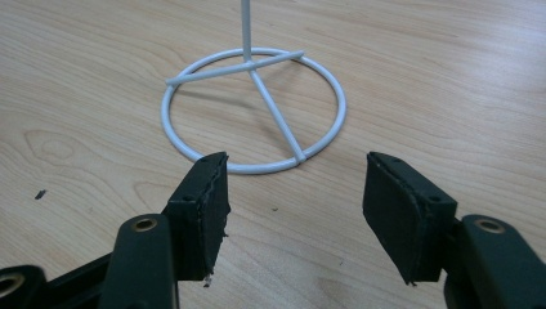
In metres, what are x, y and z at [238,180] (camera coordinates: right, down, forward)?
(-0.020, 0.016, 0.169)

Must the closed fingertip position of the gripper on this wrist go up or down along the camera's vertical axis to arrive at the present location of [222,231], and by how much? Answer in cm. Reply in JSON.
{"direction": "down", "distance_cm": 1.9}

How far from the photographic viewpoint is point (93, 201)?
16.0 cm

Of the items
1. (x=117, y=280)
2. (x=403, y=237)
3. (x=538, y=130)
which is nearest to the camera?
(x=117, y=280)

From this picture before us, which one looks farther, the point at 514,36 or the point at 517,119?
the point at 514,36

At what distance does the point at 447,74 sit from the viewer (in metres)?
0.239

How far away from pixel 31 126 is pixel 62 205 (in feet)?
0.262

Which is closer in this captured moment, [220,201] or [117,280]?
[117,280]

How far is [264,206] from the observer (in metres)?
0.158

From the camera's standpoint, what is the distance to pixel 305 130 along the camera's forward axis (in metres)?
0.195

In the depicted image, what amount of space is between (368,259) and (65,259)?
0.153 meters

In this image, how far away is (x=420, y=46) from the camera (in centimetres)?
26.6

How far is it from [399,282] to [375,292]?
14 mm

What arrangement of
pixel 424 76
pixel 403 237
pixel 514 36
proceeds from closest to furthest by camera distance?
1. pixel 403 237
2. pixel 424 76
3. pixel 514 36

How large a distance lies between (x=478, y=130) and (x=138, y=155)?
0.234 meters

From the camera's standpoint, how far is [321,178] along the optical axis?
0.171m

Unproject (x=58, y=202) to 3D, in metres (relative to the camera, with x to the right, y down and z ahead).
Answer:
(-0.122, 0.028, 0.159)

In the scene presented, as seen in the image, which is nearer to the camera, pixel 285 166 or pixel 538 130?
pixel 285 166

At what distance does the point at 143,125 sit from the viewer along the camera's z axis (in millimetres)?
198

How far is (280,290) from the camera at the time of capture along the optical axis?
131 millimetres

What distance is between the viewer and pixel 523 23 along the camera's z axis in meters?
0.296

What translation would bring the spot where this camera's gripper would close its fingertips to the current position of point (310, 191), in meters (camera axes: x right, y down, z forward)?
(0.014, 0.015, 0.053)

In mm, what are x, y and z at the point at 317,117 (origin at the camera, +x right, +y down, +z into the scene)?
(33, -26, 204)

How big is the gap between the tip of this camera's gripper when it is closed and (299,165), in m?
0.065

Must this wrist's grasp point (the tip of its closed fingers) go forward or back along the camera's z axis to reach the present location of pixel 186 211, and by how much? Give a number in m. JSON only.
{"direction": "back", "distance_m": 0.044}

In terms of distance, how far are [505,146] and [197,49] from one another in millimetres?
256

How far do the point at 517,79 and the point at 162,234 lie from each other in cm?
30.1
